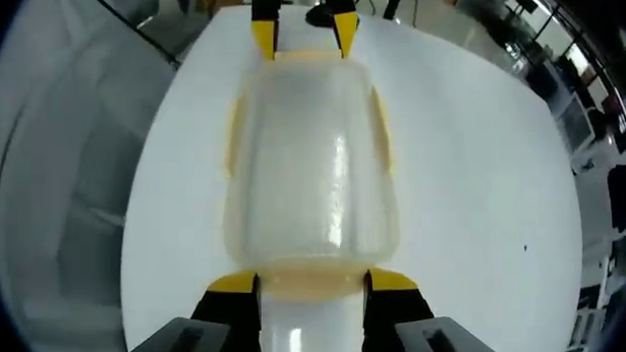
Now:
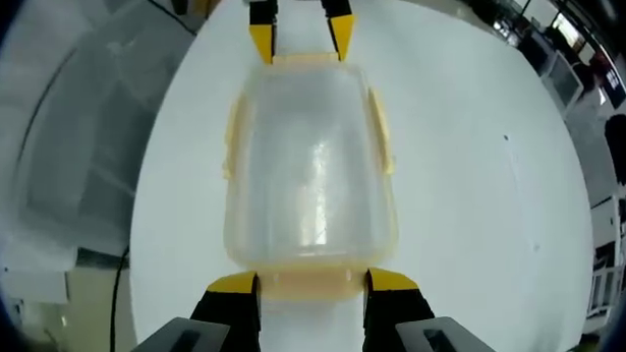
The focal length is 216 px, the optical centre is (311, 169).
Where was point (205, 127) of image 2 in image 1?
[187, 258]
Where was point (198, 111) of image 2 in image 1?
[176, 228]
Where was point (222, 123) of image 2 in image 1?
[208, 259]
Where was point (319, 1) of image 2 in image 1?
hidden
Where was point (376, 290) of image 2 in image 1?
on the gripper
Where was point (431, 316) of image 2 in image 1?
on the gripper
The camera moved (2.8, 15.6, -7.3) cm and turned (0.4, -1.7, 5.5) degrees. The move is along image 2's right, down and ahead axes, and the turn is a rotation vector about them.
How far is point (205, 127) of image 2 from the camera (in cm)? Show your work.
Same point in image 1: (187, 258)
Lens distortion: too large to triangulate
Depth ≈ 25.2 cm
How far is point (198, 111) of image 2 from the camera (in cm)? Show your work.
Same point in image 1: (176, 228)
Lens distortion: too large to triangulate
Depth ≈ 26.2 cm
